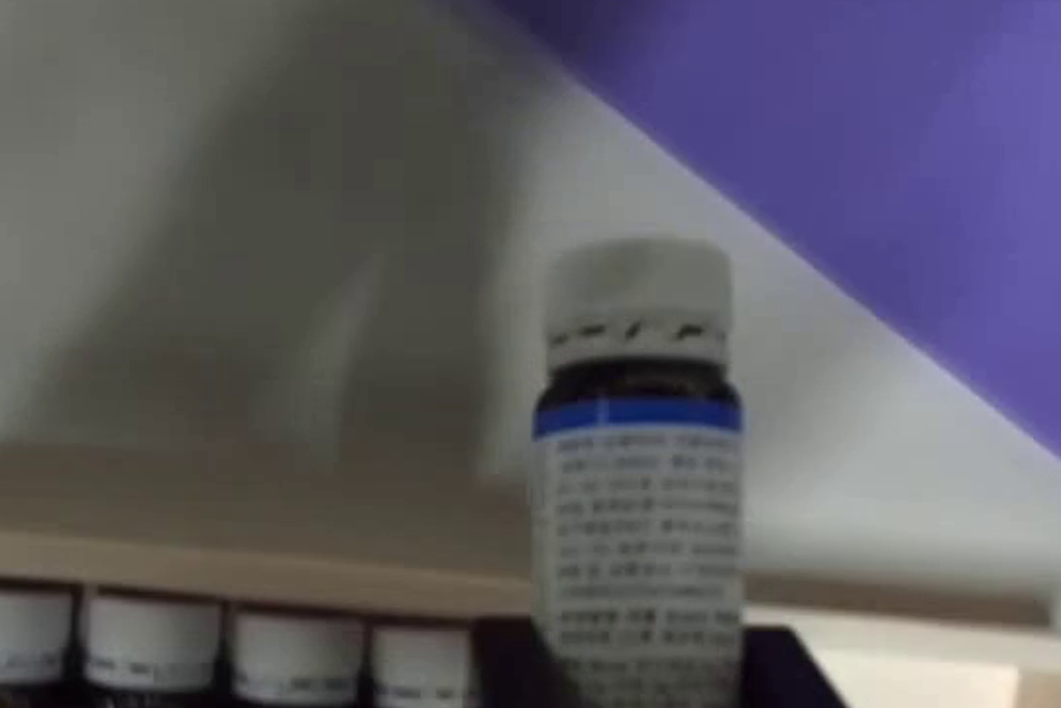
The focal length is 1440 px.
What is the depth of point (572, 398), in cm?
16.2
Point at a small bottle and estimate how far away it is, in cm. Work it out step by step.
Location: (639, 516)
Endpoints: (535, 596), (743, 596)
Size in pixels = 743 − 535 = 208 px
True size ≈ 2.3 cm
Distance from the camera = focal length × true size ÷ size in pixels = 1440 × 2.3 ÷ 208 = 15.9 cm
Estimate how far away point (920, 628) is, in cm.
23.9
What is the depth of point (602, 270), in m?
0.164
